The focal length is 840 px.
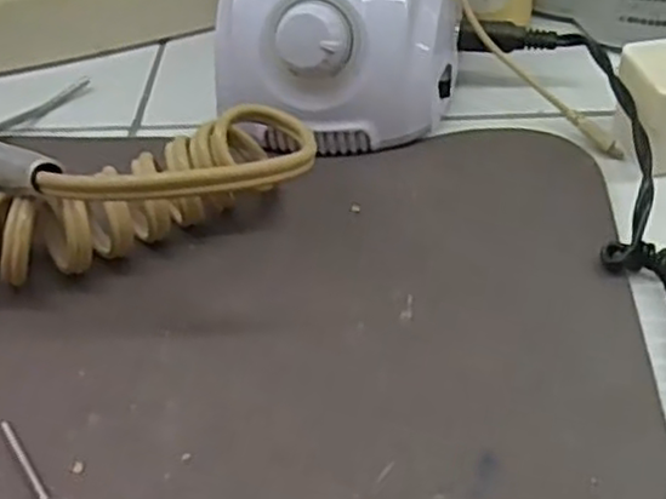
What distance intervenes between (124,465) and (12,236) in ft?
0.304

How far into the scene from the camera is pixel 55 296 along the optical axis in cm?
32.1

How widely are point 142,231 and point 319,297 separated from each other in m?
0.074

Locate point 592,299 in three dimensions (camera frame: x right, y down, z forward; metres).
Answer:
(0.095, 0.018, 0.300)

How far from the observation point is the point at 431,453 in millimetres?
259

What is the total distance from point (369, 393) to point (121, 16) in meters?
0.261

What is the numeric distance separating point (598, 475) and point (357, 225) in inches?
5.16

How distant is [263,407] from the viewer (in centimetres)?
27.6

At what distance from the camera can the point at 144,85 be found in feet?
1.386

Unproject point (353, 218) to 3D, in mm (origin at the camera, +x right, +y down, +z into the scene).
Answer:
(8, -12, 330)

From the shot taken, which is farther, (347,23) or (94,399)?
(347,23)

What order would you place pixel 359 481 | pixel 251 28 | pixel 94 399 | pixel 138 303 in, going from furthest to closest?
pixel 251 28
pixel 138 303
pixel 94 399
pixel 359 481

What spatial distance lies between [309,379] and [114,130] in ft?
0.593

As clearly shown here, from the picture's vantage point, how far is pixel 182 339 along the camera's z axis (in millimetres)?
301

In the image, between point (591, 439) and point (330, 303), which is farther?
point (330, 303)

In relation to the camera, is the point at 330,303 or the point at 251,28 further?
the point at 251,28

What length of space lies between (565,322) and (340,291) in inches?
3.24

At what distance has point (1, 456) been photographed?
0.265m

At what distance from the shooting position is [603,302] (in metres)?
0.299

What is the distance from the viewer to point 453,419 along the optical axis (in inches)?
10.55

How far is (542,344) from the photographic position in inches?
11.36

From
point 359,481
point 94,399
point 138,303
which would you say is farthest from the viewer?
point 138,303

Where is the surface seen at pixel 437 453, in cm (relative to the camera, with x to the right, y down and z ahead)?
(3.2, 6.3, 25.9)
